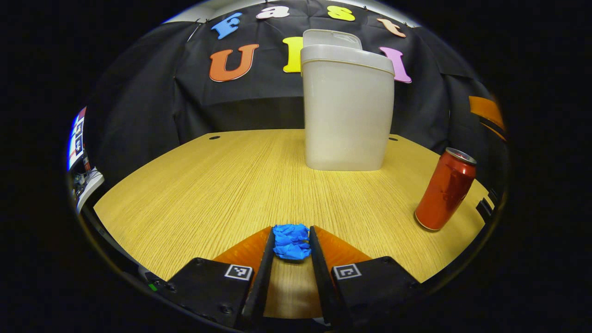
Estimate the distance that separates the crumpled blue paper ball at [291, 241] and the wooden table at [222, 185]. Tell me briefly.
=> Somewhere around 177 millimetres.
Estimate the distance that separates the spot at pixel [181, 230] and the spot at pixel [236, 116]. Tell me briefly.
=> Somewhere around 646 millimetres.
Estimate the distance that separates the spot at pixel [290, 231] and the spot at pixel [212, 223]. Tell me briefly.
=> Somewhere around 105 millimetres.
Estimate the distance that separates the spot at pixel [368, 164] and the spot at pixel [204, 240]. Tell me briefly.
=> Somewhere around 323 millimetres.
Camera-to-crumpled blue paper ball at [291, 241] range? Tell me briefly.
=> That's 125 millimetres.
Find the distance between the spot at pixel [290, 231] and the camera. Tell me briefly.
=> I'd estimate 134 millimetres.
what is distance of the wooden table at [222, 185] to the camera
Tell me briefly.
=> Somewhere near 241 millimetres.
